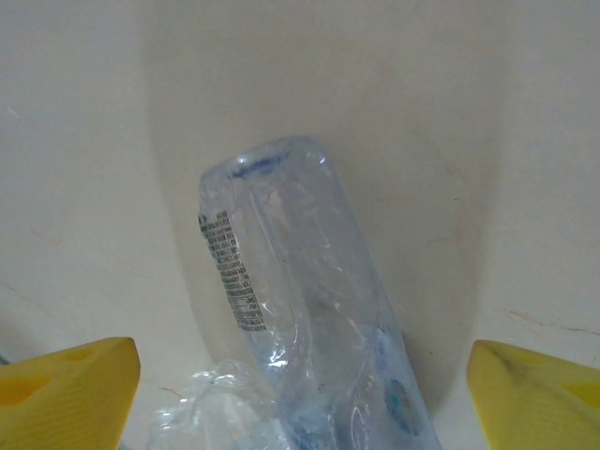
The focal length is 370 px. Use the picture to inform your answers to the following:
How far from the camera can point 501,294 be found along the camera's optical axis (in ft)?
0.478

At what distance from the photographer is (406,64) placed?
136 millimetres

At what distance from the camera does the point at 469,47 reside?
129 millimetres

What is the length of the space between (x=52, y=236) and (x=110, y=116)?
8.5cm

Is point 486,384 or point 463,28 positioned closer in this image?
point 486,384

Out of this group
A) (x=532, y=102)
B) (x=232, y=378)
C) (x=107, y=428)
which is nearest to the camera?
(x=107, y=428)

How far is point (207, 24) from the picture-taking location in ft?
0.507

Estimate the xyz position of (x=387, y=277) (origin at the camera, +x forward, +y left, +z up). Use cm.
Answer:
(15.8, -3.8, -2.3)

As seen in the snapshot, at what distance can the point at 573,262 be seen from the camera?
0.445 ft

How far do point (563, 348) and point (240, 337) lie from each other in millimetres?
142

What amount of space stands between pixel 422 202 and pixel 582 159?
0.180 ft

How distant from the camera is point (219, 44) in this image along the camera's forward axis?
0.509 feet

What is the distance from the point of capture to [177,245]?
187 millimetres

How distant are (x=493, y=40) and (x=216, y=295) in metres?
0.160

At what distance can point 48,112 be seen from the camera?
0.192m

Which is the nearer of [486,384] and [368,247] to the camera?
[486,384]

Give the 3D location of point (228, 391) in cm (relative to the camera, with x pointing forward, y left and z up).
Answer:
(19.8, 3.8, -9.0)

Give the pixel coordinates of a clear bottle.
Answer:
(300, 281)
